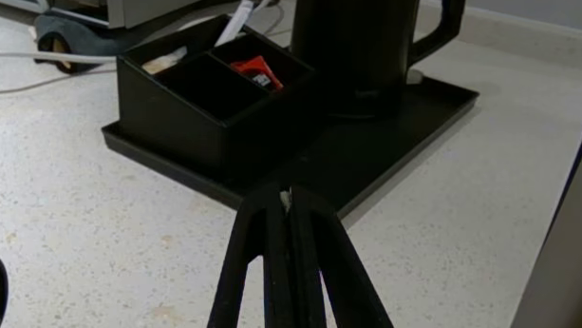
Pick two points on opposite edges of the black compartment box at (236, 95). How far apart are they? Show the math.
Real size ≈ 18.3 cm
Opposite edges: (119, 95), (314, 95)
Size in the image = 314 − 119 = 195 px
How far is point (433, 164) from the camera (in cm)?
59.2
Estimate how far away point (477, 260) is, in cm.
48.0
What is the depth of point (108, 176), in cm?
54.9
